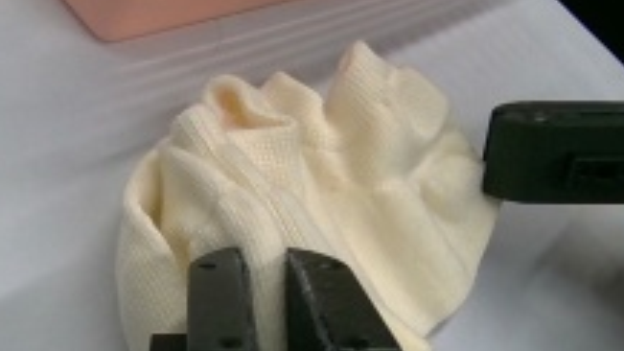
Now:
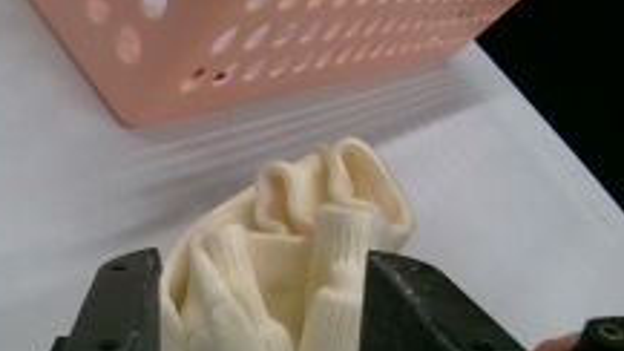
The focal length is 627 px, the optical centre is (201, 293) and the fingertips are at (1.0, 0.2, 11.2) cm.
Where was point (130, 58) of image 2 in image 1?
out of view
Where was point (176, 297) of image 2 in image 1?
[153, 210]
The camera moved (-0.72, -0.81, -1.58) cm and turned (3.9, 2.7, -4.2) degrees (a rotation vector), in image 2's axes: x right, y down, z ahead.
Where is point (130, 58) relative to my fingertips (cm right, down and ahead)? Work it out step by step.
Same point in image 1: out of view, so can't triangulate
Depth by eye ~ 17.1 cm
Right of the camera = (x - centre x) * depth / focal length = (130 - 201) * 17.1 / 627 = -1.9 cm
Down from the camera = (y - centre y) * depth / focal length = (58 - 293) * 17.1 / 627 = -6.4 cm
Offset = (right, down, depth) - fingertips = (-1.9, -6.4, 17.1) - (1.0, 0.2, 11.2) = (-2.9, -6.6, 5.9) cm
Is that point where the fingertips would close? no
